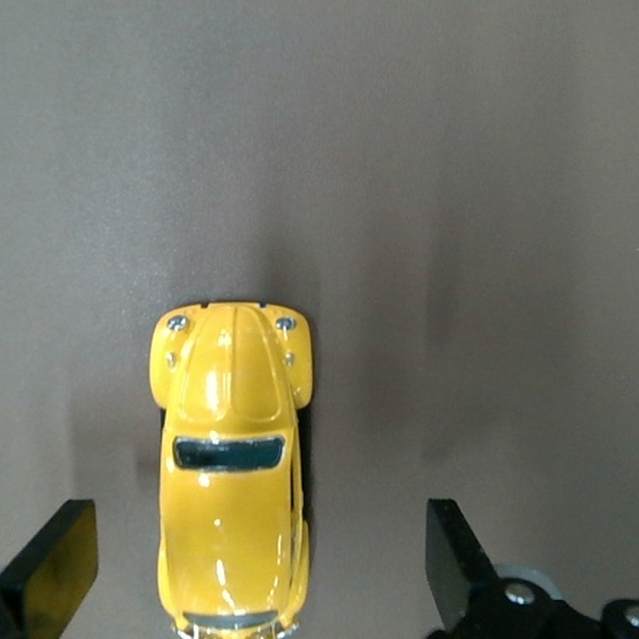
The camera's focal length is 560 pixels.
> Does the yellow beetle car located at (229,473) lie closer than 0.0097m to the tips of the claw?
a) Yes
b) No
b)
